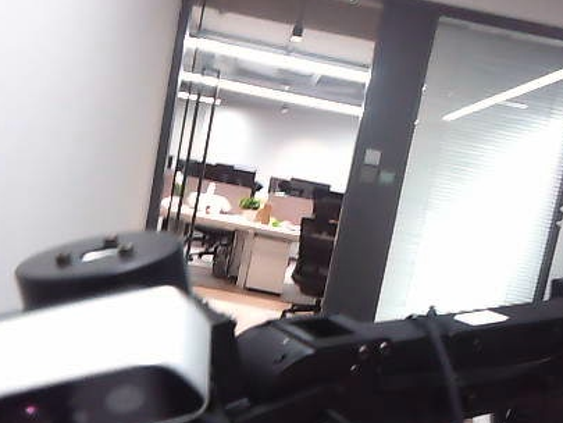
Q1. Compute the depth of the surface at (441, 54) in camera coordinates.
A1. Looks like 348.4 cm.

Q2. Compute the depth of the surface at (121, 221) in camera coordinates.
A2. Looks like 276.7 cm.

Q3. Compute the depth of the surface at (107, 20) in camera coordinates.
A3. Looks like 217.8 cm.

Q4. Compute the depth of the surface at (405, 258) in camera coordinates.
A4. Looks like 356.2 cm.

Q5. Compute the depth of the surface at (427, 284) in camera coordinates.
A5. Looks like 356.8 cm.

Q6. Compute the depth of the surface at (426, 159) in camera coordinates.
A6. Looks like 352.8 cm.

